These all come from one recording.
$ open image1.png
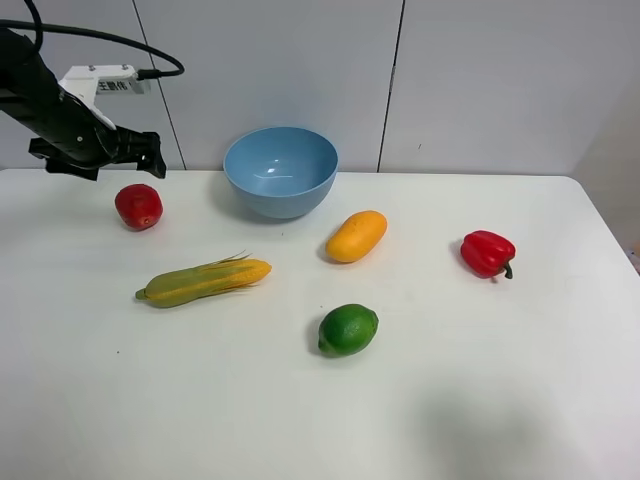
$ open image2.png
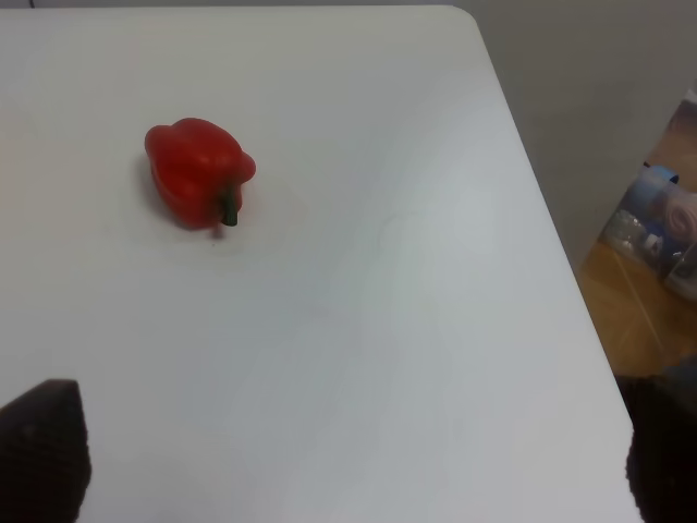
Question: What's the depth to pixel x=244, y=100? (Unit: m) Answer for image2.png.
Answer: 0.51

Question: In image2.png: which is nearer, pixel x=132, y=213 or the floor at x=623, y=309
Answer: pixel x=132, y=213

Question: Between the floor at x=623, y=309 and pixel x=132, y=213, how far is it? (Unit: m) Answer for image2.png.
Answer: 1.10

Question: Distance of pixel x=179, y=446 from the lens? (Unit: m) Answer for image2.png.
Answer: 0.34

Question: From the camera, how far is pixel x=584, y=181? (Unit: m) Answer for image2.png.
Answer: 1.01

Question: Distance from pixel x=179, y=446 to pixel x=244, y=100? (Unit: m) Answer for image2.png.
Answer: 0.28

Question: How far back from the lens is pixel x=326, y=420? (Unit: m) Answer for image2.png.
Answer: 0.35

